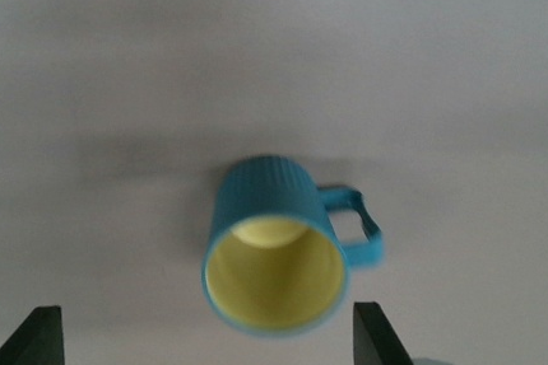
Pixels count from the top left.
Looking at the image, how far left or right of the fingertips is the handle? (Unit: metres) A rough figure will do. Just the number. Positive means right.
0.08

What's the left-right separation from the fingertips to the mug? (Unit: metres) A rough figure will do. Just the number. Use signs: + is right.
0.04

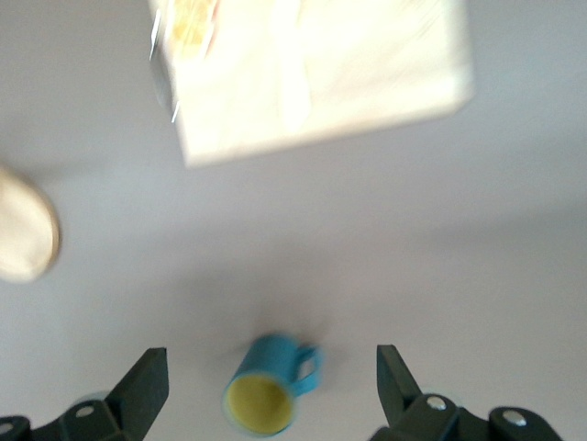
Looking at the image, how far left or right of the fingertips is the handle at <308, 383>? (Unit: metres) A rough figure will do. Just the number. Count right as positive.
0.03

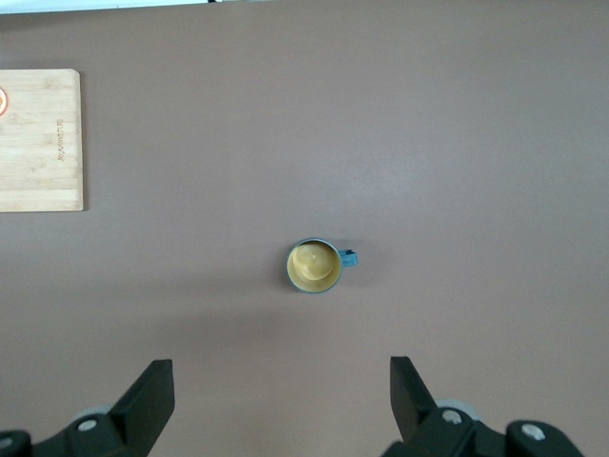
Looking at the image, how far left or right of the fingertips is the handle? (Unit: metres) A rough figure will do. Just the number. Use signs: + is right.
0.08

